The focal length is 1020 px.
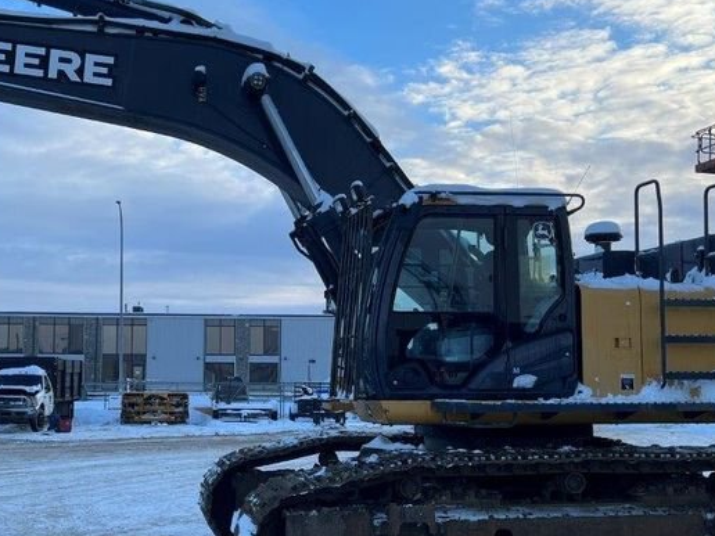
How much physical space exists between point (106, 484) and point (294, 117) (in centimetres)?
802

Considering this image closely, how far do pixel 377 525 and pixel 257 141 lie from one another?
3.49 m

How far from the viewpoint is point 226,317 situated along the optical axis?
69.7 meters

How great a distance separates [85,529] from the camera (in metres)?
10.3

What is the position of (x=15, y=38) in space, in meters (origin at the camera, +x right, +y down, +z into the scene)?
(-2.84, -1.92, 8.31)

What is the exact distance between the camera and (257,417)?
37.0m

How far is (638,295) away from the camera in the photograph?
7602 mm

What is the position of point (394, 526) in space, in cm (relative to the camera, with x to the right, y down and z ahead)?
(24, 175, 687)

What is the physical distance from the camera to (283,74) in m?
8.75

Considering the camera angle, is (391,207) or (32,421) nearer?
(391,207)

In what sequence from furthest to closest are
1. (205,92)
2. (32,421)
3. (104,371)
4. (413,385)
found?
(104,371) → (32,421) → (205,92) → (413,385)

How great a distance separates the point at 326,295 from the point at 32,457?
13124 mm

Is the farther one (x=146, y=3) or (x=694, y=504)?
(x=146, y=3)

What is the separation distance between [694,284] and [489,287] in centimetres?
155

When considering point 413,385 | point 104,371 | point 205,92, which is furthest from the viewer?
point 104,371

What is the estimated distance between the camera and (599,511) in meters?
7.24

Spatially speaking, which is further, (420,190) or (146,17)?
(146,17)

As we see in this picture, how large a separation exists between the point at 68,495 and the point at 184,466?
456cm

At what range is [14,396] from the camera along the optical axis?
2882 cm

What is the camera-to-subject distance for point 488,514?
7039mm

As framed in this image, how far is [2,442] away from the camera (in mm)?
24552

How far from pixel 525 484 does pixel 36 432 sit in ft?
79.7

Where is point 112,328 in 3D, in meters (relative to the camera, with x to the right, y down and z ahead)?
(-17.47, 4.35, 71.28)
